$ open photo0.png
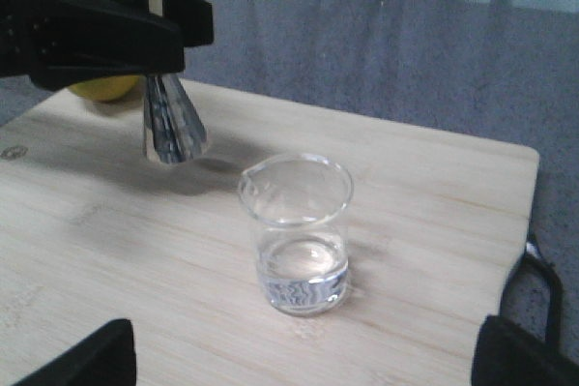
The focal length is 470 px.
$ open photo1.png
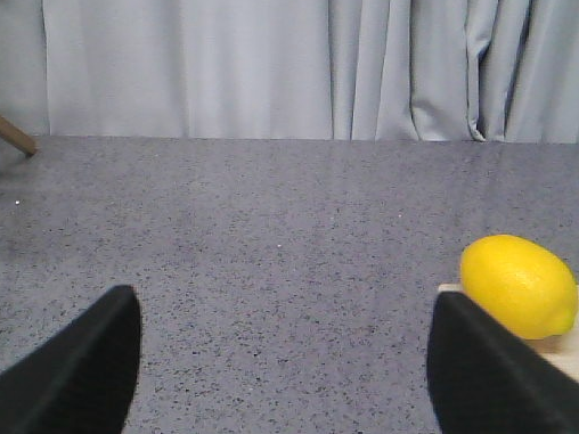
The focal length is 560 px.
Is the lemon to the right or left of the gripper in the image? right
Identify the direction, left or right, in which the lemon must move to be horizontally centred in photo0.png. right
